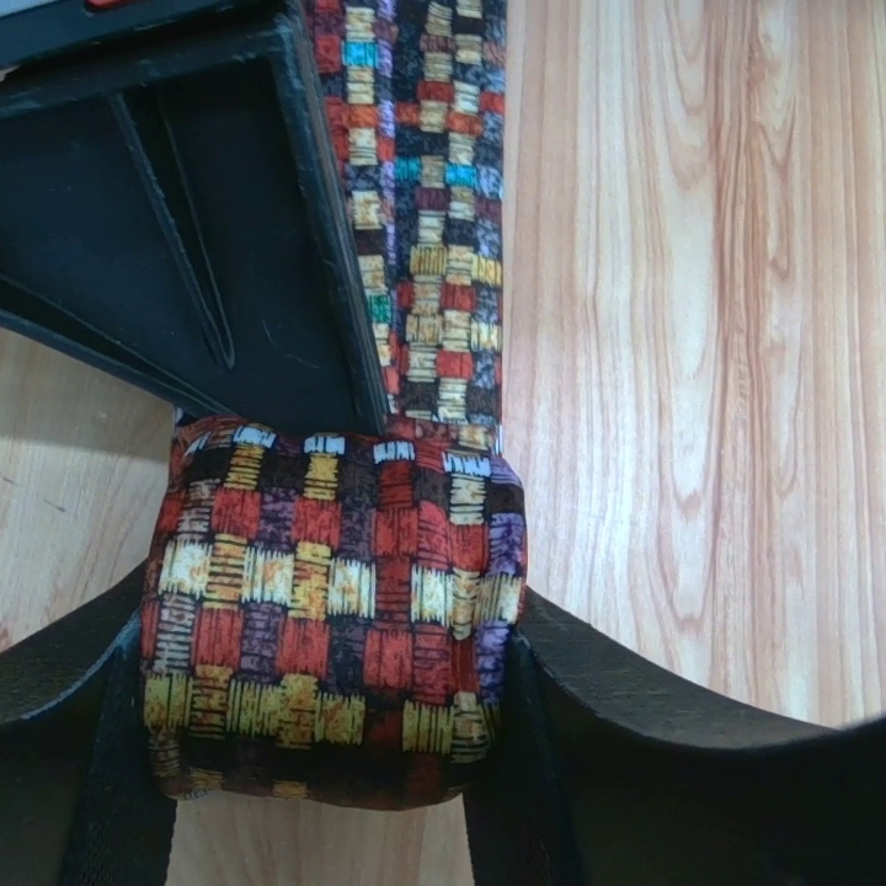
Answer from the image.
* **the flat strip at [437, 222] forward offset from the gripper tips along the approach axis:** 2.4 in
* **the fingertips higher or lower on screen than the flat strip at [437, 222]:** lower
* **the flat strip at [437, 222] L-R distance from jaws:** 0.9 in to the right
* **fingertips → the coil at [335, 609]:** 1.7 in
